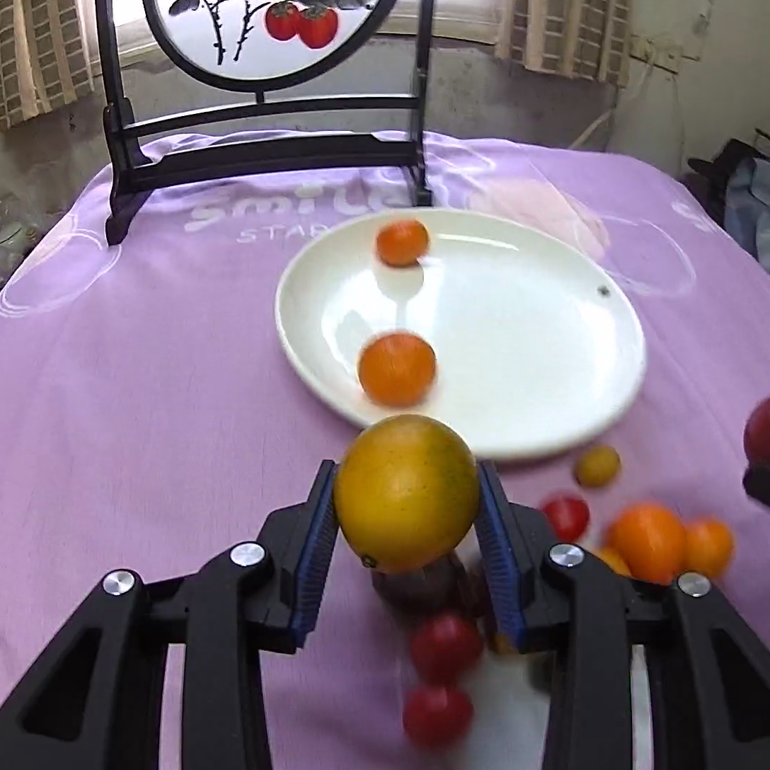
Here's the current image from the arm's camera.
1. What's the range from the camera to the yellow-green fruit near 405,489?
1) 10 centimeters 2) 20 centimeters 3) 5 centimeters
1
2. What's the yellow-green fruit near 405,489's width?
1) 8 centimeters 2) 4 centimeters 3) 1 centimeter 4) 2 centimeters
2
